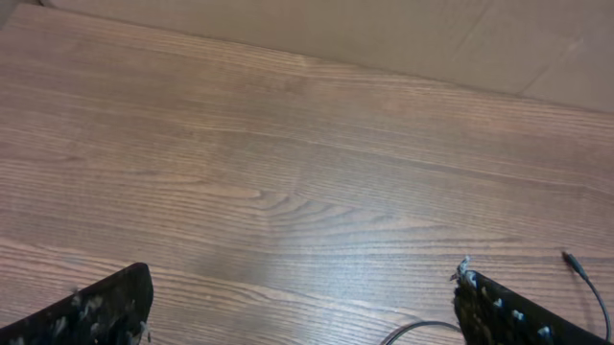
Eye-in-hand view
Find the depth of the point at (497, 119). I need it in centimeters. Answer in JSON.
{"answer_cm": 52.0}

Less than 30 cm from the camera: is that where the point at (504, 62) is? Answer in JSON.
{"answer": false}

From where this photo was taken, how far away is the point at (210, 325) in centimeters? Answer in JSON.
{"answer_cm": 36.8}

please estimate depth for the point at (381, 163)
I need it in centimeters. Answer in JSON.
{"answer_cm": 47.0}

